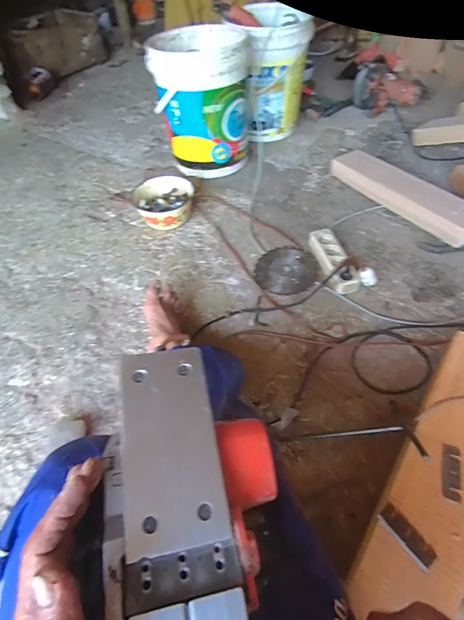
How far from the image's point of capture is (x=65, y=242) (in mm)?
1037

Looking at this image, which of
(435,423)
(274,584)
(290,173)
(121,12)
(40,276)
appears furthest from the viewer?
(121,12)

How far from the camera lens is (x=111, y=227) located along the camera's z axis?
42.55 inches

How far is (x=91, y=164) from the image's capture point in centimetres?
132.0

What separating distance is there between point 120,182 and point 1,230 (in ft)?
1.36

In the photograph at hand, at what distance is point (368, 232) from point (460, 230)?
225mm

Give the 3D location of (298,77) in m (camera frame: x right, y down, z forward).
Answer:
(0.237, -0.823, 1.237)

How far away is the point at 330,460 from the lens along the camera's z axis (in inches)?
25.28

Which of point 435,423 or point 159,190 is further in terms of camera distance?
point 159,190

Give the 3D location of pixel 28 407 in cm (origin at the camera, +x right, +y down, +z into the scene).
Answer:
(-42.4, 20.3, 72.9)

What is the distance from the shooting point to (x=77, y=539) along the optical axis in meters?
0.25

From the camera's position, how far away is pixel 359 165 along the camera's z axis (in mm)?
1130

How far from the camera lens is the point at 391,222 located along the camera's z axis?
101.8 cm

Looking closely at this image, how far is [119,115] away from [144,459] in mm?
1734

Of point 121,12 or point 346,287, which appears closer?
point 346,287

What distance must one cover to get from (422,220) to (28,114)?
72.05 inches

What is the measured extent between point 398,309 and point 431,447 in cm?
35.0

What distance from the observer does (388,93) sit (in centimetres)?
135.0

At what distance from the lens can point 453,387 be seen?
621 mm

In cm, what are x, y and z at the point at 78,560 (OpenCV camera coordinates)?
(-10.6, 17.3, 24.1)

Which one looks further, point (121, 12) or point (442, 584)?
point (121, 12)

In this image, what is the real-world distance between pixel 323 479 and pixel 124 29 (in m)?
2.75

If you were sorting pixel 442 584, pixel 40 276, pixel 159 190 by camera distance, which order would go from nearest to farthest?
pixel 442 584
pixel 40 276
pixel 159 190
